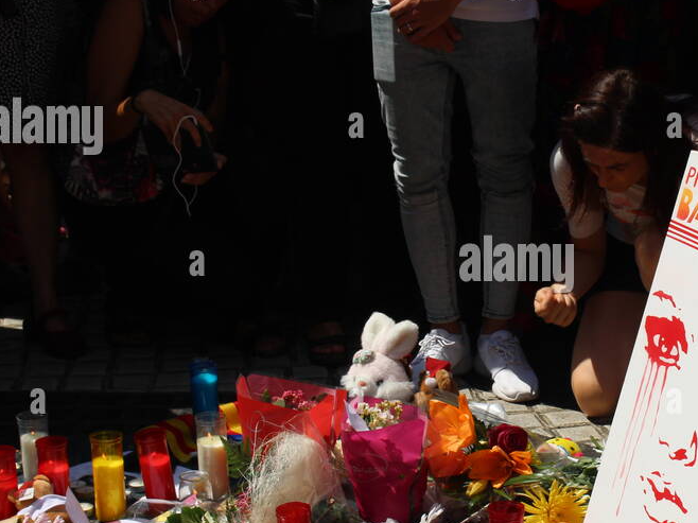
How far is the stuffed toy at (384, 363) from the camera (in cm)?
452.7
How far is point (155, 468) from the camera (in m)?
4.203
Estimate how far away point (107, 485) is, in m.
4.109
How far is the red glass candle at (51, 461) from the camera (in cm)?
414.5
